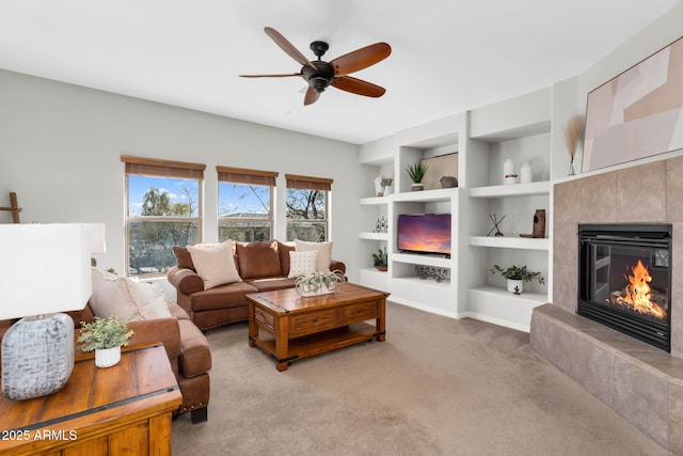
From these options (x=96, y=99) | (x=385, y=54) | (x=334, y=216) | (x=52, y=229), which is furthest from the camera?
(x=334, y=216)

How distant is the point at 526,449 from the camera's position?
1.81m

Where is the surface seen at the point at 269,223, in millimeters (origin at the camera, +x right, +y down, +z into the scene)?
(-1140, -68, 5305)

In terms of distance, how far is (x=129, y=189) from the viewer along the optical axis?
13.7ft

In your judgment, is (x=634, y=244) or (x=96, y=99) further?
(x=96, y=99)

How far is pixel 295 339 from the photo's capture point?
314 centimetres

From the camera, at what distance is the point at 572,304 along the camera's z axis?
3035mm

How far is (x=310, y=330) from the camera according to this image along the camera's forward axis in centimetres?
292

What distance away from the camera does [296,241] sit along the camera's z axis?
4.92 m

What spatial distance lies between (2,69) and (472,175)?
531 centimetres

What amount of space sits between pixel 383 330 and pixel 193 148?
3.38 meters

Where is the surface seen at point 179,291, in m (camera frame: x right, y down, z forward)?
(-1.76, 0.69, 3.66)

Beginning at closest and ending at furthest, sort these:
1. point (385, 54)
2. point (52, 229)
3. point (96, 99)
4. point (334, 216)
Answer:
point (52, 229), point (385, 54), point (96, 99), point (334, 216)

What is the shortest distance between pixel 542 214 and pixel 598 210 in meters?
1.15

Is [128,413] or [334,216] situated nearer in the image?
[128,413]

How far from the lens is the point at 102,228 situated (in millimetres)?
3104

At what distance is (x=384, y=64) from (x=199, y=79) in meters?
1.91

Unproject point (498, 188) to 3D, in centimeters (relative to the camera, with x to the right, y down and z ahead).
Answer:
(193, -48, 411)

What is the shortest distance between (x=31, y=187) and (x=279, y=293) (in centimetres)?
282

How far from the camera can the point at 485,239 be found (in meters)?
4.27

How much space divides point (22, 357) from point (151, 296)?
3.13 ft

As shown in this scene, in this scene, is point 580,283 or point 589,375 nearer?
point 589,375

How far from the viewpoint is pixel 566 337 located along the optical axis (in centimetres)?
269
